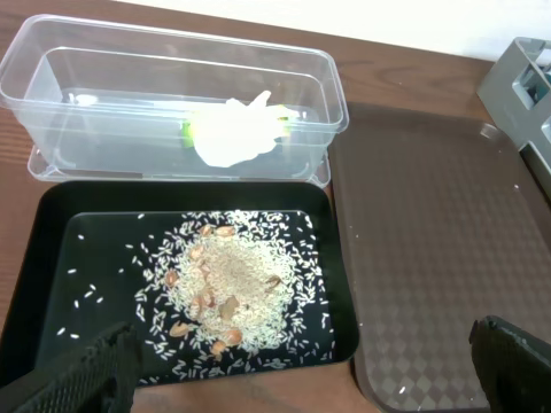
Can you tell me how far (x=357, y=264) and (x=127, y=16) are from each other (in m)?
0.511

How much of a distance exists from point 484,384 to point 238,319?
0.917 ft

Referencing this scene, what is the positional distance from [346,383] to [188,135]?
27.4 cm

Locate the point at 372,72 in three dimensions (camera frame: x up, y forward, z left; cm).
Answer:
(22.3, 61.0, -16.2)

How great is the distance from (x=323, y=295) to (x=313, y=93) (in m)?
0.244

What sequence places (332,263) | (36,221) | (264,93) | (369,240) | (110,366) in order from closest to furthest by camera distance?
(110,366), (36,221), (332,263), (369,240), (264,93)

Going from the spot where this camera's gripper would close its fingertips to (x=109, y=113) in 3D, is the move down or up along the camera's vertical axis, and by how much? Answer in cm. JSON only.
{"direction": "up", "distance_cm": 11.5}

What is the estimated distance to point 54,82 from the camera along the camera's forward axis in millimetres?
419

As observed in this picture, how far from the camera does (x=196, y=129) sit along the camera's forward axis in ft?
1.188

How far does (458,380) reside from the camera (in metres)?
0.341

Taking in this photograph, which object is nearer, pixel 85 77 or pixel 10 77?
pixel 10 77

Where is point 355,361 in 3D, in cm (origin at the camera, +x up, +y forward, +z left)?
(-14.3, 33.7, -7.4)

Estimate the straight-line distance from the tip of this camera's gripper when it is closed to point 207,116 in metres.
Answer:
0.288

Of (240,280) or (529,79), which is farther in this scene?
(529,79)

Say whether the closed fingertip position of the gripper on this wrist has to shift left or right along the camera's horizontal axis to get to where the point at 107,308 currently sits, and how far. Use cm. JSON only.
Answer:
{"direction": "left", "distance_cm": 15.3}

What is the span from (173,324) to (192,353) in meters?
0.031

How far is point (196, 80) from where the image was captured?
456mm

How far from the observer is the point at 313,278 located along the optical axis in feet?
1.248

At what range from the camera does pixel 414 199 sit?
46.5 centimetres

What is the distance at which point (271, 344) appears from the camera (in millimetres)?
337

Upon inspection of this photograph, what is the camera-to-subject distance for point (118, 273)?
0.355 meters

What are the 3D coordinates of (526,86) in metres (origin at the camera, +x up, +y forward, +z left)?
(0.182, 0.535, -0.381)

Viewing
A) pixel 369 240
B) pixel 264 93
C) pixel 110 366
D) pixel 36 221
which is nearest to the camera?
pixel 110 366

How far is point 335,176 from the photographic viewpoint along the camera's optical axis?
465 mm

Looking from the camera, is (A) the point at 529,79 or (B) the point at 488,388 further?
(A) the point at 529,79

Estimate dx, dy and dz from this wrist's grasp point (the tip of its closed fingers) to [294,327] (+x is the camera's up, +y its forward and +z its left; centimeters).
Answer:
(-8.0, 25.4, -1.2)

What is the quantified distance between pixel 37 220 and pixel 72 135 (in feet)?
0.279
